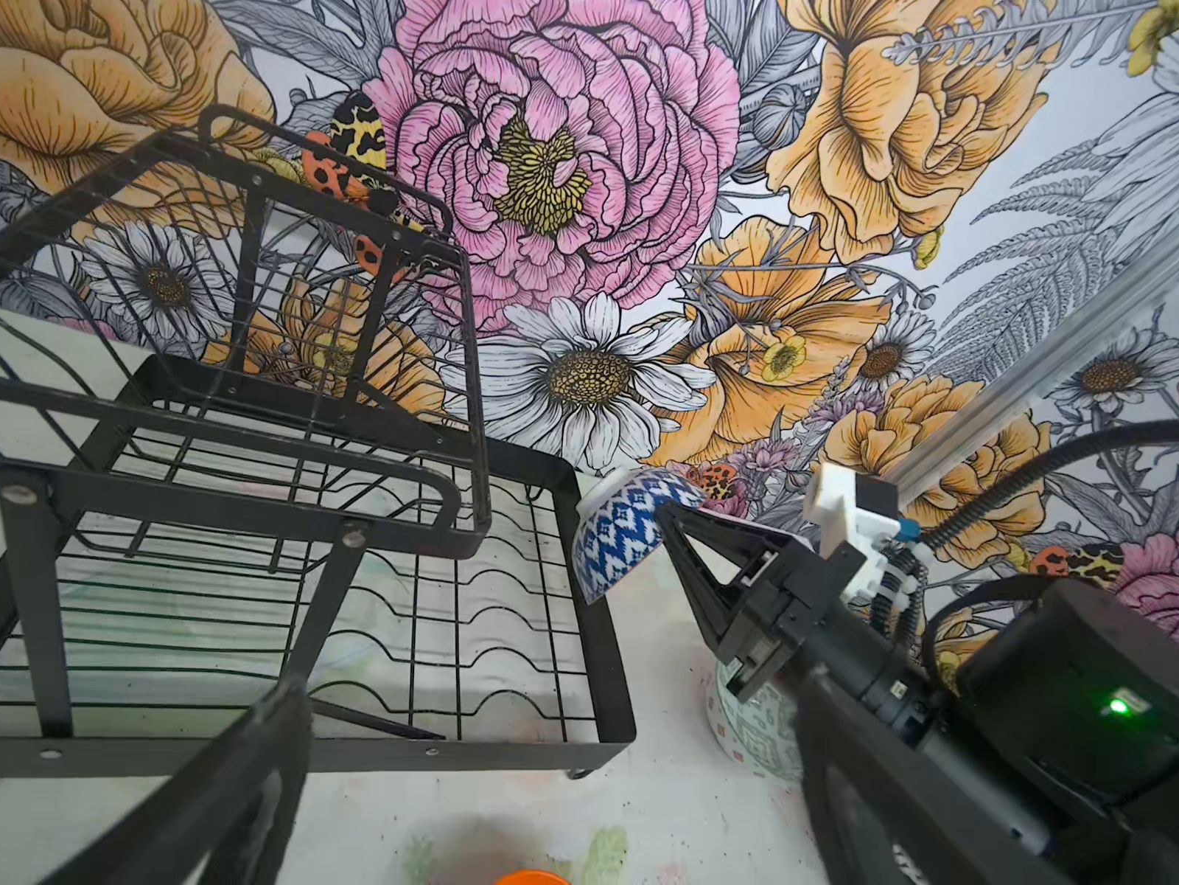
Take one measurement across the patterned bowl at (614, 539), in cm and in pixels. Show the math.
Real size: about 9.6 cm
Edges: (574, 569), (671, 471)
Size in the image = sqrt((671 - 574)^2 + (569 - 471)^2) = 138 px
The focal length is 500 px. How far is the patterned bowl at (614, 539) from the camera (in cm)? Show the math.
Depth = focal length * real size / size in the image = 500 * 9.6 / 138 = 34.8 cm
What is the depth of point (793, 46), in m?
0.43
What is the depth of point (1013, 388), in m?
0.70
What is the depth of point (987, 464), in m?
0.73
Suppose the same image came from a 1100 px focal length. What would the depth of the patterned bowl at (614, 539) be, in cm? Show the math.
Depth = focal length * real size / size in the image = 1100 * 9.6 / 138 = 76.5 cm
